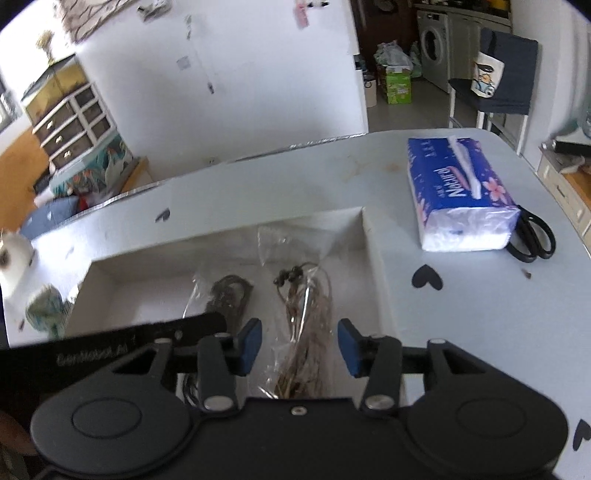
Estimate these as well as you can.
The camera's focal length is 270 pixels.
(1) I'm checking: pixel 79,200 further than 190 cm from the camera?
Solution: no
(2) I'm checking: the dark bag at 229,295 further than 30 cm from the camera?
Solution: no
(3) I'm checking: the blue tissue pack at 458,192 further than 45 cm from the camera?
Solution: no
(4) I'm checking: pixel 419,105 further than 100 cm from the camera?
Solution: yes
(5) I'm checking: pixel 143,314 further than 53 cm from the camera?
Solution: no
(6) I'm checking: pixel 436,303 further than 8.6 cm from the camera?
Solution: yes
